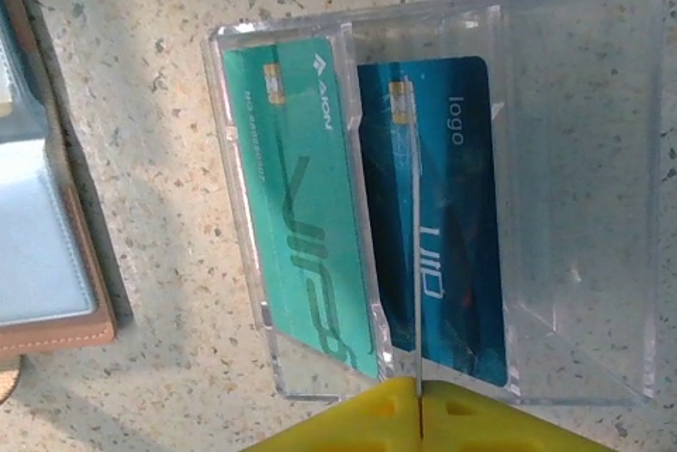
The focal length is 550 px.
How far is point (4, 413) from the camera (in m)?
0.21
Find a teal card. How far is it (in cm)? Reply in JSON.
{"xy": [282, 85], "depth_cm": 14.8}
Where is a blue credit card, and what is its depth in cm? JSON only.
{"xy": [463, 337], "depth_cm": 14.9}
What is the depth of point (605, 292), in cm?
19.9
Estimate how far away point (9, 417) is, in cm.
21.0
